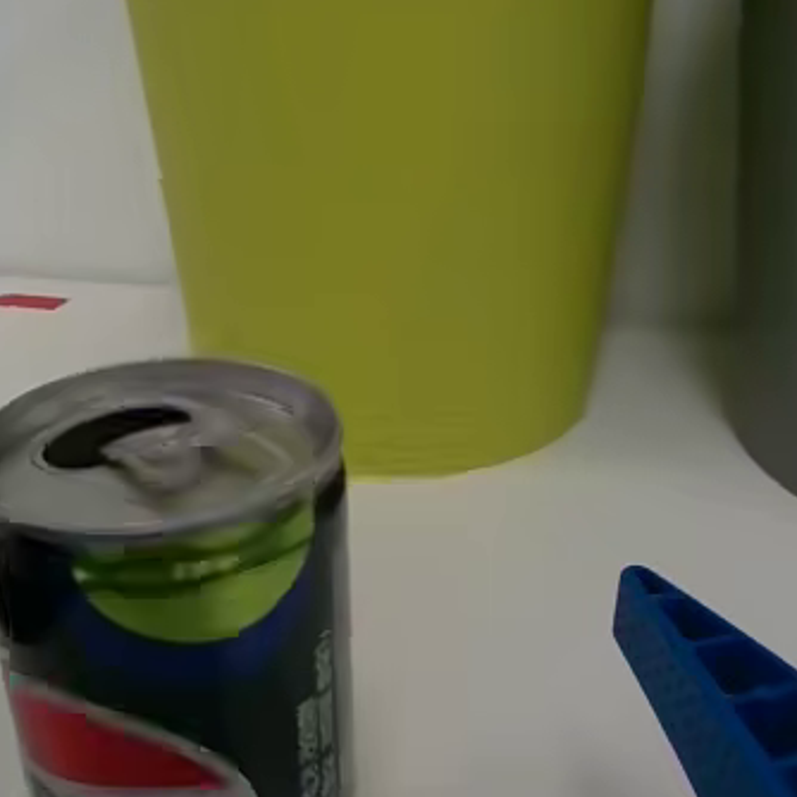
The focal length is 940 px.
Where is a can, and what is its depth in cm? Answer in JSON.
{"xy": [170, 600], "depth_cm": 11.1}
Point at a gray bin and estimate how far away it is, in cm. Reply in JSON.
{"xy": [791, 371], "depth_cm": 28.6}
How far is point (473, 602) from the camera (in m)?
0.257
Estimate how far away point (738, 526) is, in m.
0.284
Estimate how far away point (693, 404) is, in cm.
36.2
